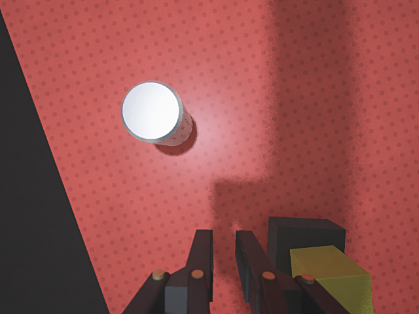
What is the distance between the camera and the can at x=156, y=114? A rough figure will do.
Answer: approx. 9 in
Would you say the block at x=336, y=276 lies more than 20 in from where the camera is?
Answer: no
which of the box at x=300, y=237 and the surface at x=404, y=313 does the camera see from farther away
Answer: the surface at x=404, y=313
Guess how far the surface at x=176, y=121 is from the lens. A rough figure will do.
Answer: approx. 9 in
